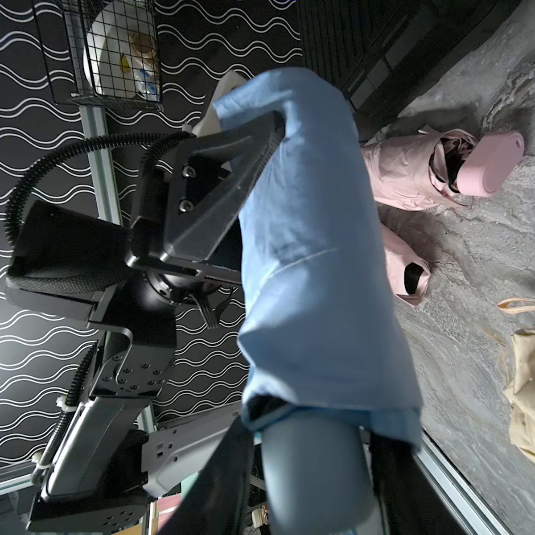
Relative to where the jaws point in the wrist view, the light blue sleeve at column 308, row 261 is 0.044 meters up.
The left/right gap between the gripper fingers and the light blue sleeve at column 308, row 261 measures 0.002 meters left.
